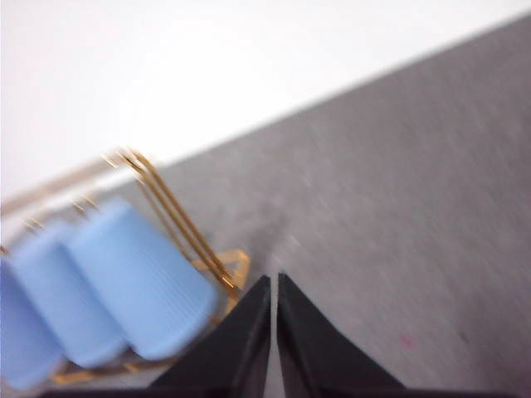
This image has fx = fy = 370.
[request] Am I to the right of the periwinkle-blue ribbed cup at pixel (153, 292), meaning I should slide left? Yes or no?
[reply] Yes
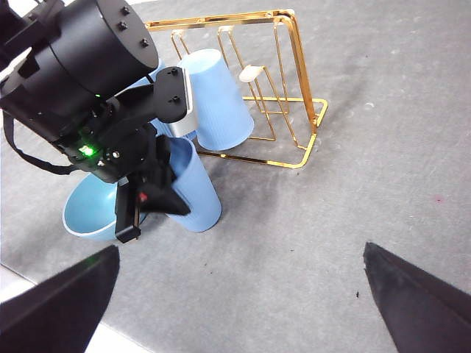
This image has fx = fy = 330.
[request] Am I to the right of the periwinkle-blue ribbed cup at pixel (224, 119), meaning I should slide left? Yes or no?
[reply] Yes
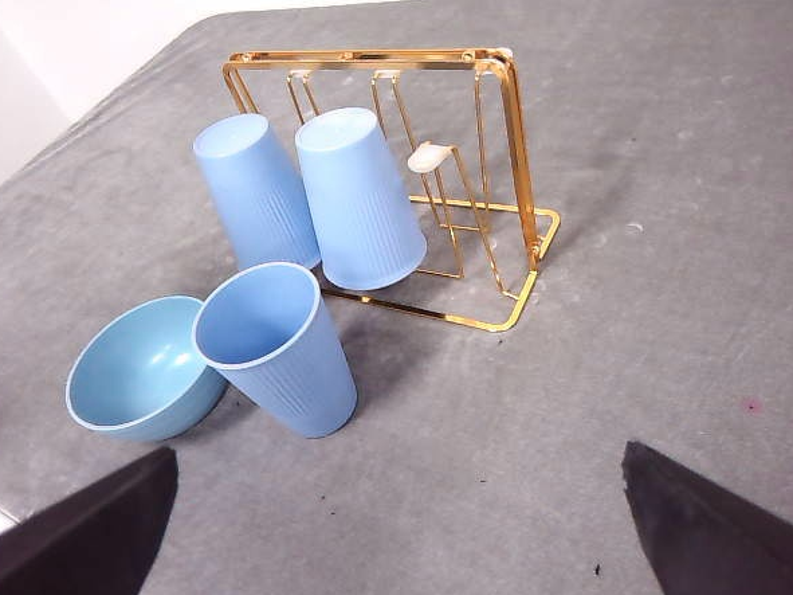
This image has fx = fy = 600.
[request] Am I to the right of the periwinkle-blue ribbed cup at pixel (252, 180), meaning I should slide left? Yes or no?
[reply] Yes
